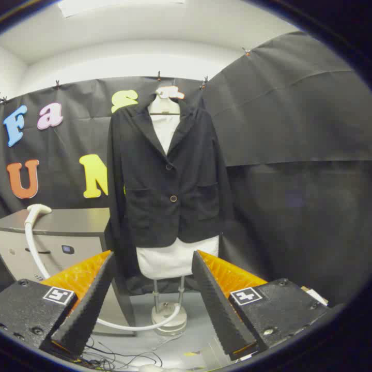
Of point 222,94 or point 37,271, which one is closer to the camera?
point 37,271

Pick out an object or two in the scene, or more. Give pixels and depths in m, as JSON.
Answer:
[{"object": "white garment", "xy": [176, 257], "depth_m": 0.555}, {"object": "grey cabinet", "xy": [58, 243], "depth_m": 0.372}, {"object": "dark jacket", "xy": [166, 180], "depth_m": 0.571}, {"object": "mannequin", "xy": [165, 134], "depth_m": 0.586}]

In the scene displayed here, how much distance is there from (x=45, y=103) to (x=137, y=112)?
2.893 feet

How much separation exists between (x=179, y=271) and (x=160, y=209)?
0.29 meters

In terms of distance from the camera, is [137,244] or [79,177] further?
[79,177]

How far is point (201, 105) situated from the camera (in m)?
1.20

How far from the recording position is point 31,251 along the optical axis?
28.2 cm

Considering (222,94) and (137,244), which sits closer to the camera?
(137,244)

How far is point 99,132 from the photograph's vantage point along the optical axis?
90.6 cm

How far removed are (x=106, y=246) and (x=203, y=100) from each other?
131.7cm

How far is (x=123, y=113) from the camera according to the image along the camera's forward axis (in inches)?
21.45

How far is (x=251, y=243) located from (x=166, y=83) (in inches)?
56.06

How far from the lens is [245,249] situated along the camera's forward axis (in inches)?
37.12

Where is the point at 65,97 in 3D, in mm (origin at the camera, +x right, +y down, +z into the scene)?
(-795, -732, 759)

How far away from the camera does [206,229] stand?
594 mm

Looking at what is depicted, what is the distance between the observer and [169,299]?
1010mm

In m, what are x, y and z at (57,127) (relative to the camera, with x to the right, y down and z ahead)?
(-0.811, -0.461, 0.775)

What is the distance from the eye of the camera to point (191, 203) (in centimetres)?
59.3
